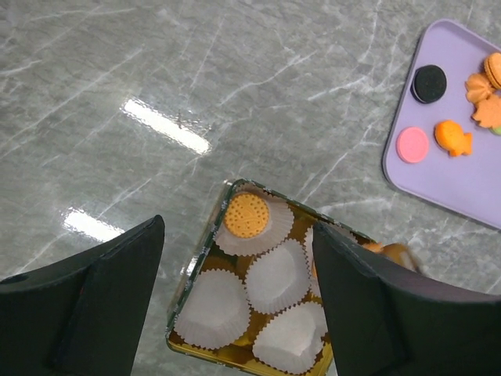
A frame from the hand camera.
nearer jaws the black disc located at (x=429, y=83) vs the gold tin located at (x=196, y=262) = gold tin
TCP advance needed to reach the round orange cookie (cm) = 10.3
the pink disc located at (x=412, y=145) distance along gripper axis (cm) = 20.4
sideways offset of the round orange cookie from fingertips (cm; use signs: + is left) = -0.2
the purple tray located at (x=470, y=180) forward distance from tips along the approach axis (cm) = 19.2
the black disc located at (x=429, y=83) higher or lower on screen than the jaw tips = higher
